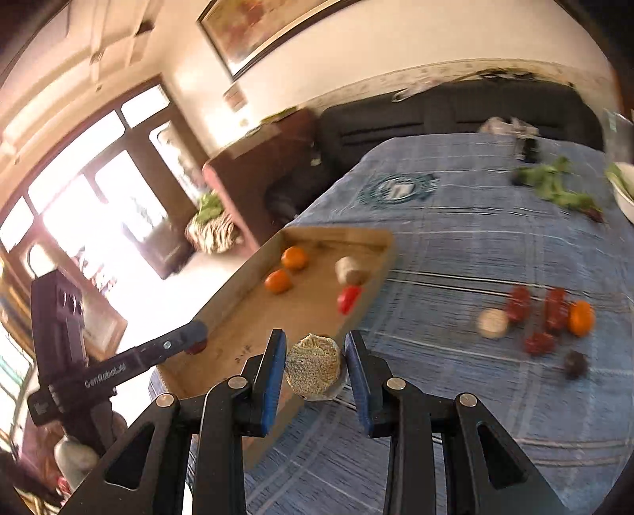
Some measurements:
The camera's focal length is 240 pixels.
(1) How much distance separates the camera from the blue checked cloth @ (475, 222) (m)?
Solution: 0.278
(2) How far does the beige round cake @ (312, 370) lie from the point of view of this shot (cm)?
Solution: 10.7
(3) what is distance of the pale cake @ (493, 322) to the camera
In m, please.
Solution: 0.168
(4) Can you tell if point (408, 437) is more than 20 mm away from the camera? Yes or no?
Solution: Yes.
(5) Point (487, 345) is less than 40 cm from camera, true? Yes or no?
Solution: Yes.
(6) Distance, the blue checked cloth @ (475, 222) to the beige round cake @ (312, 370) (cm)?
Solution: 30.6
